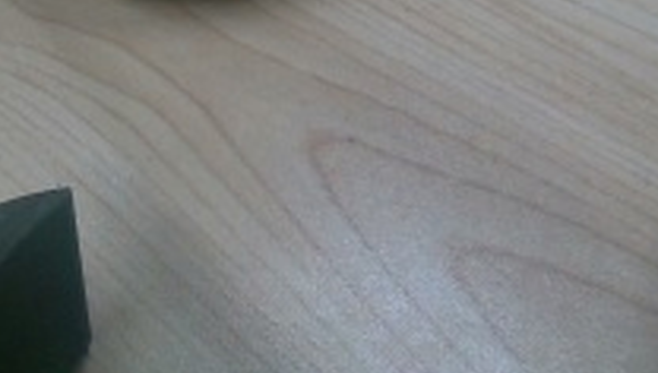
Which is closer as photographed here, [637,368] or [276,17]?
[637,368]

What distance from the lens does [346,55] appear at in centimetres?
13.3

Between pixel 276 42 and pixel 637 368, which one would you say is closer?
pixel 637 368

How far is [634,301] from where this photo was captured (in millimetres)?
107

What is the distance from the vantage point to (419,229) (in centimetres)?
11.6

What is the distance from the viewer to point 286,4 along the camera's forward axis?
140mm

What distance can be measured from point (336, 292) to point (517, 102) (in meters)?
0.05

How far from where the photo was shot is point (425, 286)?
11.1 centimetres

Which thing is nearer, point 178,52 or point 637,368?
point 637,368

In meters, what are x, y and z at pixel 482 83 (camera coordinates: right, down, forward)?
(0.029, -0.019, 0.128)

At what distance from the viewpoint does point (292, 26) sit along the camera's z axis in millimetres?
137

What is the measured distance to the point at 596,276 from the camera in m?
0.11

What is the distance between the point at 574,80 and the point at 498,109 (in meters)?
0.02

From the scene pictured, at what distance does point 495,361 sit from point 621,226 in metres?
0.03

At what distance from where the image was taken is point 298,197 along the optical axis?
0.12 m

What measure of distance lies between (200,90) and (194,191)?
0.02 metres

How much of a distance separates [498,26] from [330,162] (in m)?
0.04

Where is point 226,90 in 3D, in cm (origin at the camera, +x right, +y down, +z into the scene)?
(-1.9, -1.8, 13.1)

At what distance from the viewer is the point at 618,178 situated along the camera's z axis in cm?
11.7

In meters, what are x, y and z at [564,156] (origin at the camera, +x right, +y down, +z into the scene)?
(0.042, -0.005, 0.120)

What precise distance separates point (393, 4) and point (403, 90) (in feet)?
0.07
